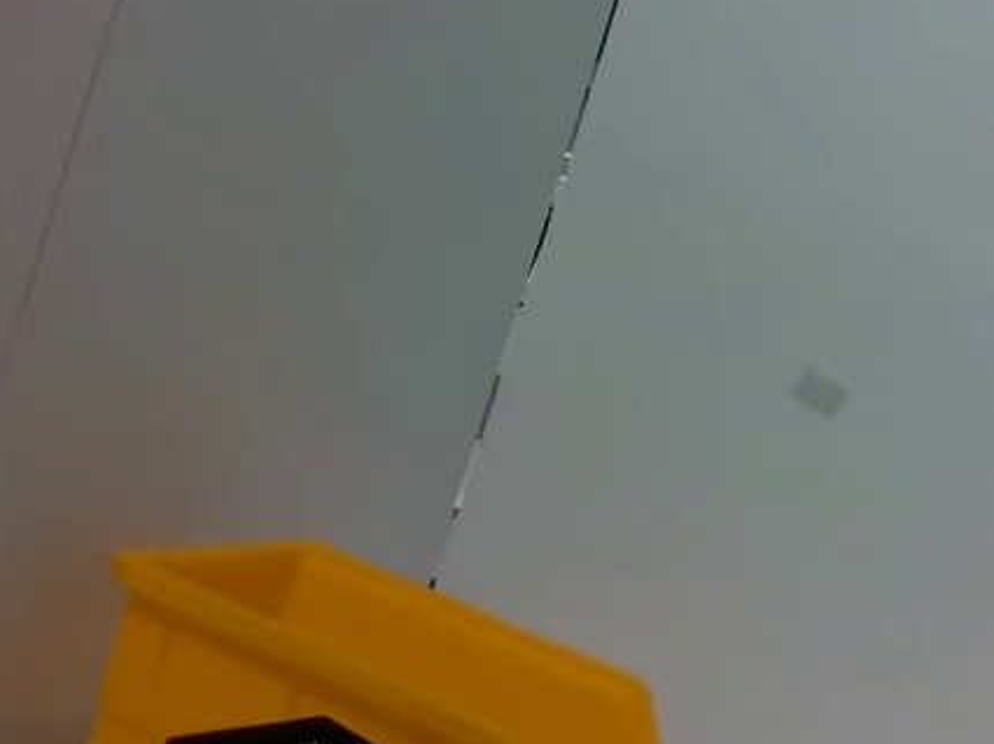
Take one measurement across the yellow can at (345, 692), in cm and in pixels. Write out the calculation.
Actual size ≈ 21.8 cm
Opposite edges: (103, 692), (647, 692)
Size in the image = 647 − 103 = 544 px
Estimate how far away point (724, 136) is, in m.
0.885
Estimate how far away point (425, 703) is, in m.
0.493
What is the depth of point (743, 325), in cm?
87.2
